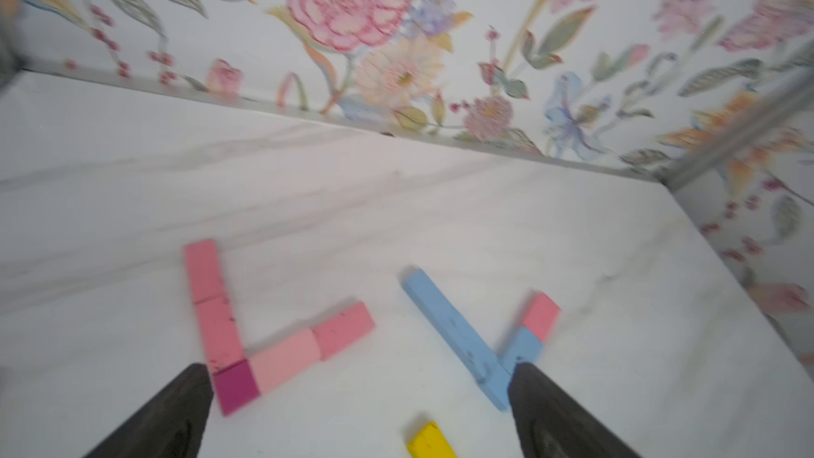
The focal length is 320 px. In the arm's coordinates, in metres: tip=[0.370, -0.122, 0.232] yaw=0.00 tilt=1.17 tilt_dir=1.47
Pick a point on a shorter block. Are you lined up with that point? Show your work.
Shorter block: at (233, 382)
Going straight down, the gripper lands at: (302, 444)
Gap right in the image ~ -0.062 m
Gap up in the image ~ 0.037 m
Image right, in the arm's axes = (cos(yaw), sin(yaw)) = (cos(0.00), sin(0.00)) = (1.000, 0.000)
Image up, in the arm's axes = (-sin(yaw), cos(yaw)) = (0.000, 1.000)
Move = gap right * image right + gap up * image up = -0.062 * (1.000, 0.000) + 0.037 * (0.000, 1.000) = (-0.062, 0.037) m
New position = tip + move = (0.370, -0.122) + (-0.062, 0.037) = (0.308, -0.085) m
Length of the move = sqrt((-0.062)**2 + 0.037**2) = 0.072 m
Lined up (within 0.02 m)? 0.072 >= 0.02, so no
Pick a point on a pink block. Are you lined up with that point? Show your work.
Pink block: at (279, 362)
Going straight down, the gripper lands at: (302, 444)
Gap right in the image ~ -0.027 m
Gap up in the image ~ 0.053 m
Image right, in the arm's axes = (cos(yaw), sin(yaw)) = (cos(0.00), sin(0.00)) = (1.000, 0.000)
Image up, in the arm's axes = (-sin(yaw), cos(yaw)) = (0.000, 1.000)
Move = gap right * image right + gap up * image up = -0.027 * (1.000, 0.000) + 0.053 * (0.000, 1.000) = (-0.027, 0.053) m
New position = tip + move = (0.370, -0.122) + (-0.027, 0.053) = (0.343, -0.069) m
Length of the move = sqrt((-0.027)**2 + 0.053**2) = 0.059 m
Lined up (within 0.02 m)? 0.059 >= 0.02, so no
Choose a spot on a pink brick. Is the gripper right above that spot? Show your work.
Pink brick: at (541, 313)
Going straight down, the gripper lands at: (302, 444)
Gap right in the image ~ 0.269 m
Gap up in the image ~ 0.122 m
Image right, in the arm's axes = (cos(yaw), sin(yaw)) = (cos(0.00), sin(0.00)) = (1.000, 0.000)
Image up, in the arm's axes = (-sin(yaw), cos(yaw)) = (0.000, 1.000)
Move = gap right * image right + gap up * image up = 0.269 * (1.000, 0.000) + 0.122 * (0.000, 1.000) = (0.269, 0.122) m
New position = tip + move = (0.370, -0.122) + (0.269, 0.122) = (0.639, 0.000) m
Length of the move = sqrt(0.269**2 + 0.122**2) = 0.295 m
Lined up (within 0.02 m)? 0.295 >= 0.02, so no
